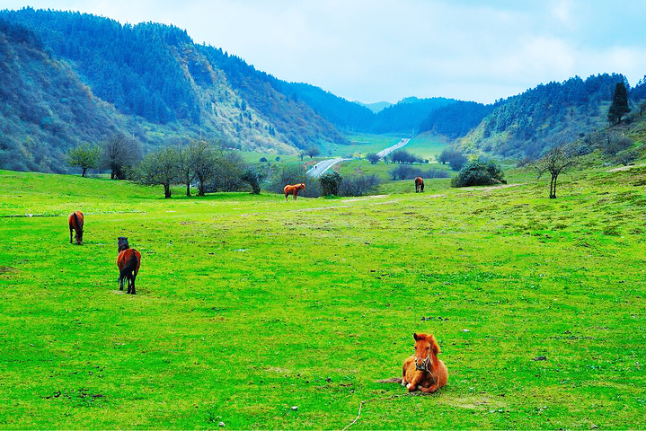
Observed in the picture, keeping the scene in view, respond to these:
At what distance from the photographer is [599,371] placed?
16.4m

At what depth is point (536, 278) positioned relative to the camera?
3231 cm

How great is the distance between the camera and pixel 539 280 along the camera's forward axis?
31.8 m

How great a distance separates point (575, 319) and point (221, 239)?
2803 centimetres

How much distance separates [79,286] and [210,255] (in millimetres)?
11774

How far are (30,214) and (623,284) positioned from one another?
51733mm

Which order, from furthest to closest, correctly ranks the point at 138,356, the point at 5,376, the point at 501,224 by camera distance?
the point at 501,224
the point at 138,356
the point at 5,376

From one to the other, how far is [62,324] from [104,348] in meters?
3.35

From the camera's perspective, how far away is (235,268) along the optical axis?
3347 centimetres

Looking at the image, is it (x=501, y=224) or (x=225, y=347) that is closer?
(x=225, y=347)

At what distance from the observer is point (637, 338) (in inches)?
811

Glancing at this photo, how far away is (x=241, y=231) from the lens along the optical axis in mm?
48312

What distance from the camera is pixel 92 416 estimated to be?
38.6 feet

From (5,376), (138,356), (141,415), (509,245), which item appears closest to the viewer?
(141,415)

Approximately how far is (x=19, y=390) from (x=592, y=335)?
1969cm

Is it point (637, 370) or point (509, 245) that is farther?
point (509, 245)

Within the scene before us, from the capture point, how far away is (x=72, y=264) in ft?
103

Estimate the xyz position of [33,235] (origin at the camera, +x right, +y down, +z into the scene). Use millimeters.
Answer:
(-21667, 1514, 40375)

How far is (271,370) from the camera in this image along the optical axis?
15859 millimetres

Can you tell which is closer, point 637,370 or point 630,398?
point 630,398

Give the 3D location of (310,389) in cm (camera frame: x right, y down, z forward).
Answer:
(-33, 459, 1422)

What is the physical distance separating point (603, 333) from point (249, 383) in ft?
48.6

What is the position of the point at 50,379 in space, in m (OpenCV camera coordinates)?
(-7.11, 4.28, 14.08)
